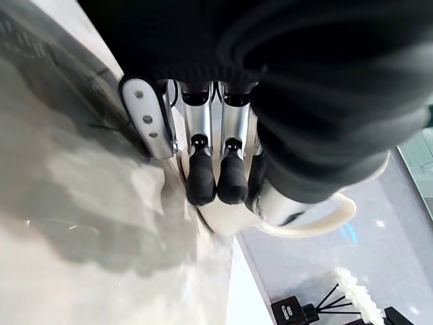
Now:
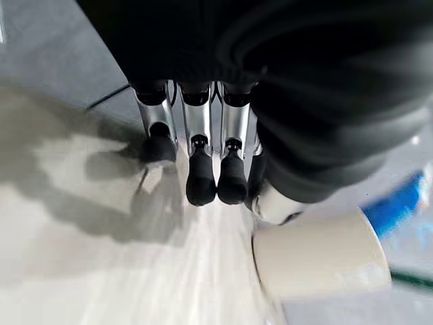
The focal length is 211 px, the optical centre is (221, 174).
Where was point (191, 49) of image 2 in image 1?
on the gripper
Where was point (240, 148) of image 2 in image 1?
on the gripper
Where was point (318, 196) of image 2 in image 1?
on the gripper
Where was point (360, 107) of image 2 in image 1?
on the gripper
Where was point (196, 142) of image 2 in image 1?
on the gripper
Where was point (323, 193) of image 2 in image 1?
on the gripper
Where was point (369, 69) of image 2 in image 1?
on the gripper
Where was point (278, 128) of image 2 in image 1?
on the gripper
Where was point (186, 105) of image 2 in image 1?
on the gripper
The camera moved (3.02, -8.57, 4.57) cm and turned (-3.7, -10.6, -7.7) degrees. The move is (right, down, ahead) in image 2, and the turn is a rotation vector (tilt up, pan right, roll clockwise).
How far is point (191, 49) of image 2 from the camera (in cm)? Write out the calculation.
Match in image 1: it moves with the camera, so can't triangulate
Estimated depth ~ 6.4 cm
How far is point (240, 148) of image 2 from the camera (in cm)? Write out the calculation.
Match in image 1: it moves with the camera, so can't triangulate
Estimated depth ~ 14.8 cm
